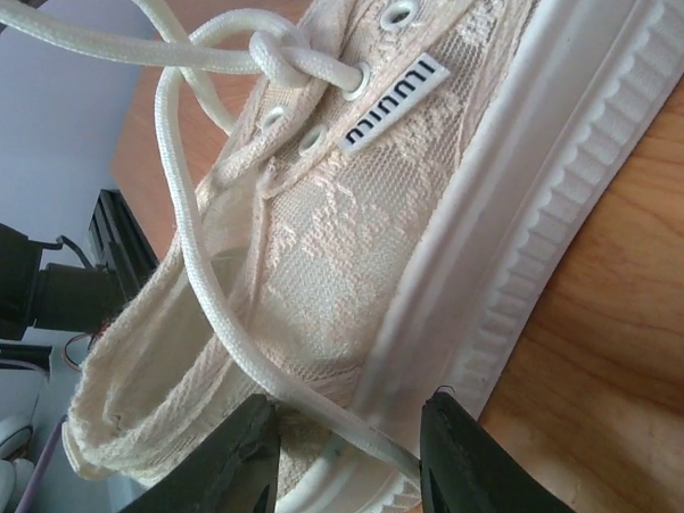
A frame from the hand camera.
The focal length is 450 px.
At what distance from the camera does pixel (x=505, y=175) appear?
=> 9.1cm.
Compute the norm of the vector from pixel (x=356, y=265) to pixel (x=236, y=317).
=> 2.6cm.
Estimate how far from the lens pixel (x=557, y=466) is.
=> 10.2cm.
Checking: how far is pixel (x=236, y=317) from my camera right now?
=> 8.9cm.
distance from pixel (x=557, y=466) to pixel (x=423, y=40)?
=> 9.9cm.
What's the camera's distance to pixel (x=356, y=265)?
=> 9.0cm.
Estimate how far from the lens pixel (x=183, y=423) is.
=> 9.0cm.
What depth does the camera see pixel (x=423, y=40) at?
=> 8.8cm.
